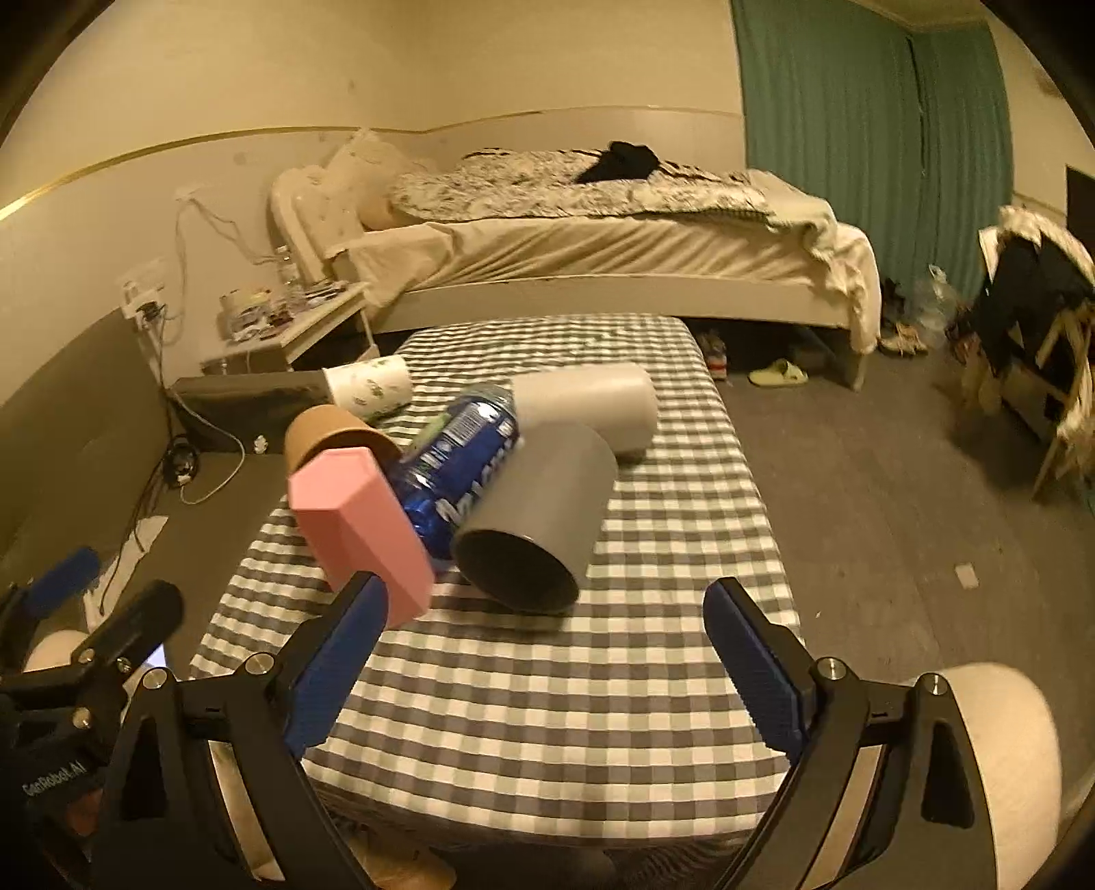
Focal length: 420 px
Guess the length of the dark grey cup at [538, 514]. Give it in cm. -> 11.8 cm
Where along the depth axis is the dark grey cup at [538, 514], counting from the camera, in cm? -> 20.0 cm
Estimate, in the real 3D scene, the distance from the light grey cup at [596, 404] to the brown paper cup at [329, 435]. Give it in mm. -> 180 mm
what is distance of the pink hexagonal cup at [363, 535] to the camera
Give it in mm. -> 188 mm
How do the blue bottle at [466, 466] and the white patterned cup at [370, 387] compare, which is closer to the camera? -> the blue bottle
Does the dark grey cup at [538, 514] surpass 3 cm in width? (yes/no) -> yes
